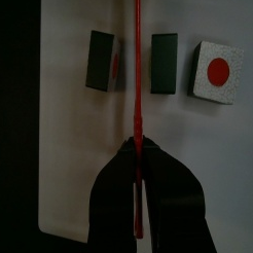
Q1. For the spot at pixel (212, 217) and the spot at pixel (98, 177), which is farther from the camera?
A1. The spot at pixel (212, 217).

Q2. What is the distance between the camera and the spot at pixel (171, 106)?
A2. Approx. 17.3 cm.

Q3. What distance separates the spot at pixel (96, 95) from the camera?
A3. Approx. 18.4 cm.

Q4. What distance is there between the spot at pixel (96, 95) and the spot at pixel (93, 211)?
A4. Approx. 12.7 cm.

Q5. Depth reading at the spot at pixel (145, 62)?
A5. Approx. 17.2 cm.

